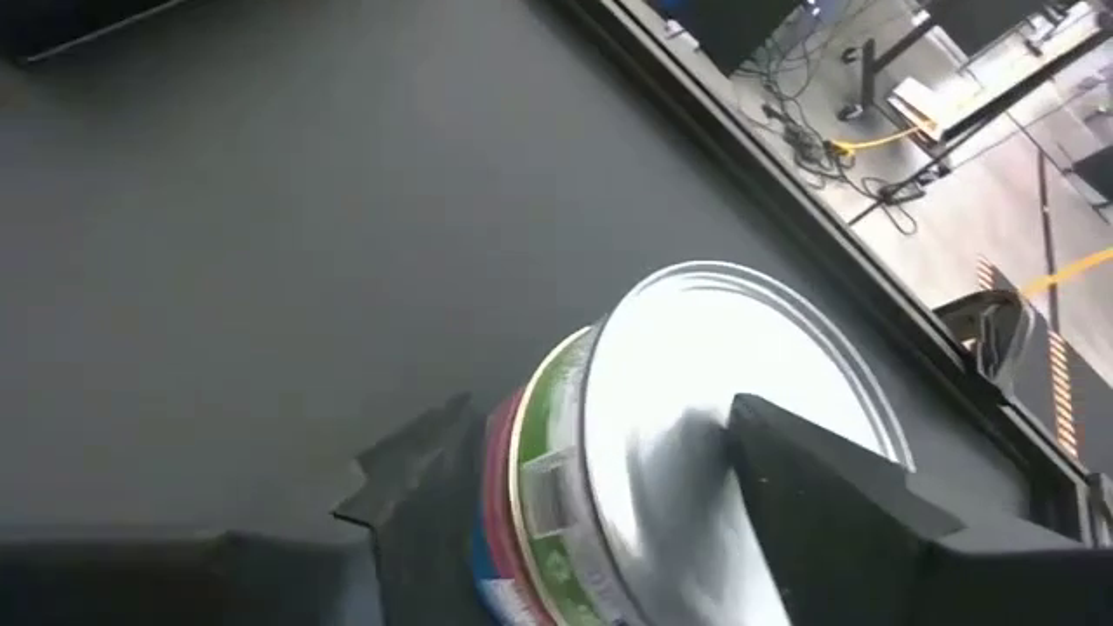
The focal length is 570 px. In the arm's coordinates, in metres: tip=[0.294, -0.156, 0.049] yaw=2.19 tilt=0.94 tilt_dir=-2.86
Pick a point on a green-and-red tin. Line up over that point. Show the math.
Green-and-red tin: at (696, 418)
Where the gripper would land: (610, 413)
Gap right in the image: about 0.013 m
Gap up in the image: about -0.003 m
Image right, in the arm's axes = (cos(yaw), sin(yaw)) = (cos(2.19), sin(2.19)) = (-0.580, 0.814)
Image up, in the arm's axes = (-sin(yaw), cos(yaw)) = (-0.814, -0.580)
Move = gap right * image right + gap up * image up = 0.013 * (-0.580, 0.814) + (-0.003) * (-0.814, -0.580) = (-0.005, 0.012) m
New position = tip + move = (0.294, -0.156) + (-0.005, 0.012) = (0.289, -0.144) m
Length of the move = sqrt((-0.005)^2 + 0.012^2) = 0.013 m
Lined up before moving (within 0.02 m)? 0.013 < 0.02, so yes
